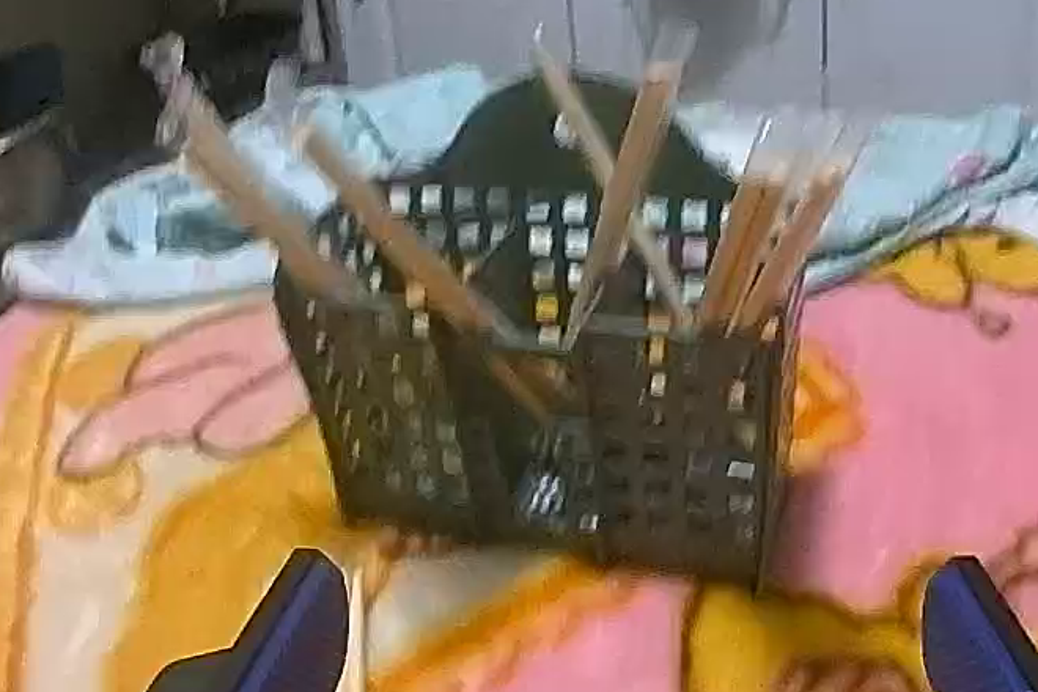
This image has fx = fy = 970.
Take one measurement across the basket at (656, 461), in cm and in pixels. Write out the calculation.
Real size ≈ 14.9 cm
Edge pixels: (504, 542), (569, 147)
Size in pixels = √((569 − 504)² + (542 − 147)²) = 400 px
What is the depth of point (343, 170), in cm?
26.1
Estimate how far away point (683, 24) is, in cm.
147.6
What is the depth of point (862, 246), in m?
0.53
